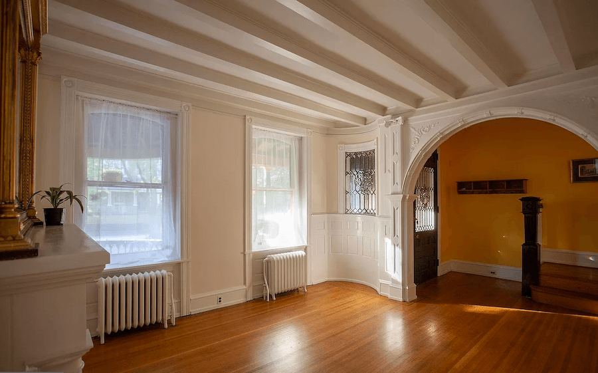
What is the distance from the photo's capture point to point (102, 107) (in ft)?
12.3

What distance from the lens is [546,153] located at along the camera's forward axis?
5.92 m

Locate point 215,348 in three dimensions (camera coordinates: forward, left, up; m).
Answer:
(3.36, 0.89, -1.72)

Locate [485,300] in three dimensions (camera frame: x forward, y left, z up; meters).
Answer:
(5.01, -2.97, -1.81)

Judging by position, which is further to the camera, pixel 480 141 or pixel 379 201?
pixel 480 141

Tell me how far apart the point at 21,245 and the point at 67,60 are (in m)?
3.32

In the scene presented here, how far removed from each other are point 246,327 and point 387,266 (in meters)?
2.58

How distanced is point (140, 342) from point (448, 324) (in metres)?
3.70

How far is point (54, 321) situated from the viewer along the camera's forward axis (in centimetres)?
94

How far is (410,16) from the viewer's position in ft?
8.84

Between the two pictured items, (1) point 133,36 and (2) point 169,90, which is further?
(2) point 169,90

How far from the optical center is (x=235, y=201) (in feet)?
15.7

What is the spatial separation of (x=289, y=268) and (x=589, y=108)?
14.6 feet

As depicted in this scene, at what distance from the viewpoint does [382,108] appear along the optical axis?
17.7 feet

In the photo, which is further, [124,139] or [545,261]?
[545,261]

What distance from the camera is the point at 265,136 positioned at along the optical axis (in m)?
5.37

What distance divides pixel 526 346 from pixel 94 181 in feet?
17.0

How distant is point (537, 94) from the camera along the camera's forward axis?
3883 millimetres

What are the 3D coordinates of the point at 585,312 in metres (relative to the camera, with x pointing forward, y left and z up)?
(4.45, -4.04, -1.78)

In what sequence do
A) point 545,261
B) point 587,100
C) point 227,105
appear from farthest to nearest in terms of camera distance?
point 545,261 → point 227,105 → point 587,100

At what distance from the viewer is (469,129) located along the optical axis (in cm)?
693

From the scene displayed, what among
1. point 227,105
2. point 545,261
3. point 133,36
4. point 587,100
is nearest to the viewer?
point 133,36

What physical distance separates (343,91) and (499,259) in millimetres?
4873
